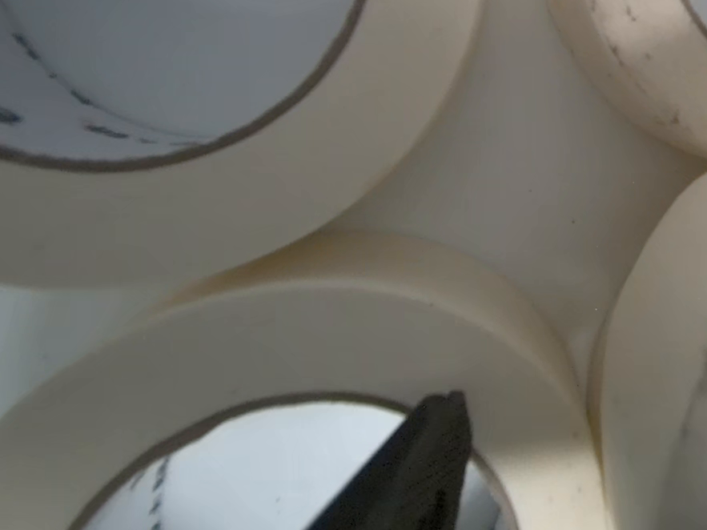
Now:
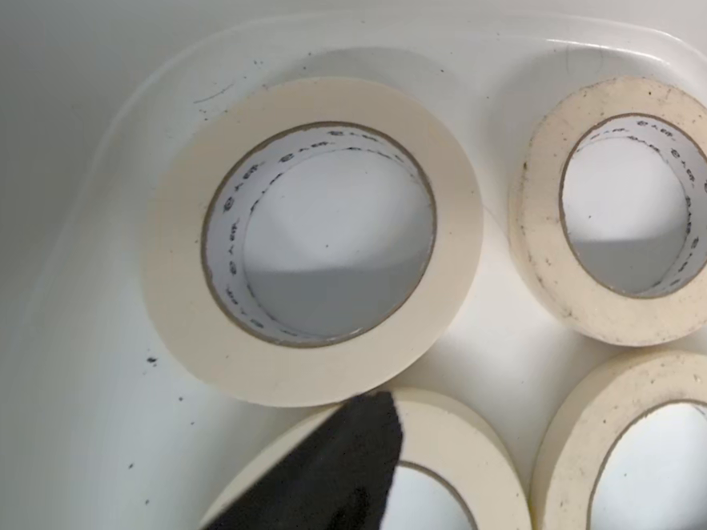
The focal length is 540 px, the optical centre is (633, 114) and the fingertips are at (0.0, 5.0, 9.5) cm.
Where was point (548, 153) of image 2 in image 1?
out of view
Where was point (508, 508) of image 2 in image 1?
[556, 461]
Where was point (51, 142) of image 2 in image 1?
out of view
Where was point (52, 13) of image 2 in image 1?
out of view
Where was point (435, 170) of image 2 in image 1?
out of view
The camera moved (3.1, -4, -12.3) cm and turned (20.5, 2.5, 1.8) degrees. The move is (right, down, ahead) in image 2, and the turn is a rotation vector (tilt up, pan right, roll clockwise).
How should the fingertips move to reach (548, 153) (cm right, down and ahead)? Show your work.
In image 1: out of view, so can't triangulate
Estimated depth: about 24.5 cm
Right of the camera = (x - centre x) * depth / focal length = (548 - 633) * 24.5 / 540 = -3.9 cm
Down from the camera = (y - centre y) * depth / focal length = (153 - 114) * 24.5 / 540 = 1.8 cm
From the fingertips = (right, down, depth) - fingertips = (-3.9, 1.8, 24.5) - (0.0, 5.0, 9.5) = (-3.9, -3.2, 15.0) cm
Between the fingers? no
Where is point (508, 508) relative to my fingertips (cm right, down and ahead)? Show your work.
In image 1: (556, 461)
Lens distortion: small
Corrected for the turn = (556, 461) rotated by (-20.5, -2.5, -1.8) degrees = (514, 847)
Shift in y = 847 - 508 = 339 px
Pixels from centre = 847 - 114 = 733 px
Depth = (focal length * move down - pixels from centre * move ahead) / shift = (540 * (-4) - 733 * (-12.3)) / 339 = (-2160 - (-9015.9)) / 339 = 6855.9 / 339 = 20.2 cm
Right of the camera: about -4.7 cm
Down from the camera: about 13.8 cm
From the fingertips = (right, down, depth) - fingertips = (-4.7, 13.8, 20.2) - (0.0, 5.0, 9.5) = (-4.7, 8.8, 10.7) cm
Between the fingers? no
